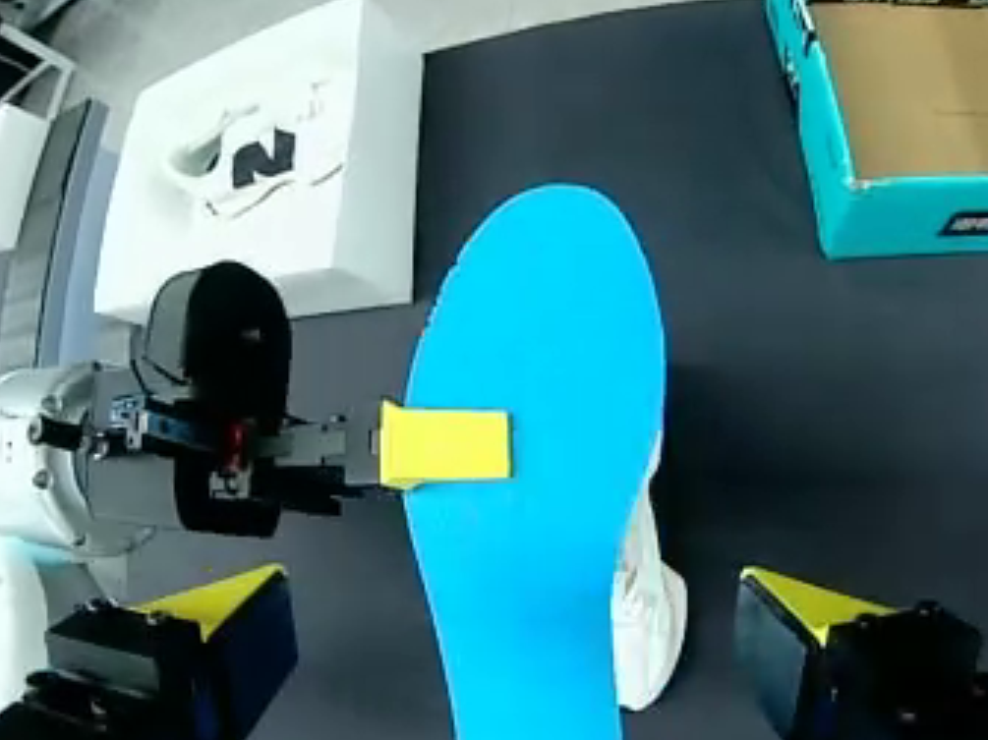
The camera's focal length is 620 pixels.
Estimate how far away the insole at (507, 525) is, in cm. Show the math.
Real span ~ 7.0 cm
Opposite edges: (407, 516), (621, 537)
Apparent span = sqrt((621 - 407)**2 + (537 - 516)**2) = 215 px
Distance = focal length * real span / apparent span = 620 * 7.0 / 215 = 20.2 cm
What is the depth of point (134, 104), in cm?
221.8
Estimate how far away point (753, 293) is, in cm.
50.8
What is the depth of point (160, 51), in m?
2.230
